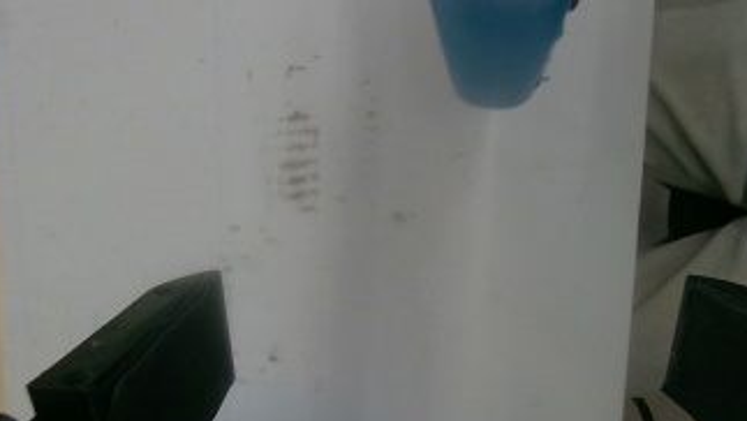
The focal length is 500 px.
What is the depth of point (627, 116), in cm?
33.1
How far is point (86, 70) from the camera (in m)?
0.385
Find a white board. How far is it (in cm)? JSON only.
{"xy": [246, 137], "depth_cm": 37.1}
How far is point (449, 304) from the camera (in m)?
0.362
